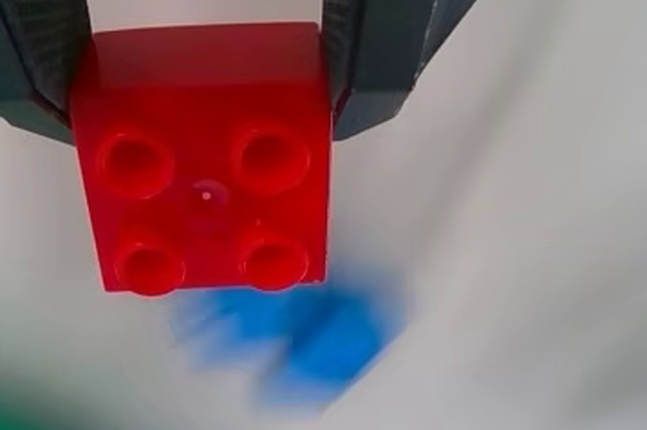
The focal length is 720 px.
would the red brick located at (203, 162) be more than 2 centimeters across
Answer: yes
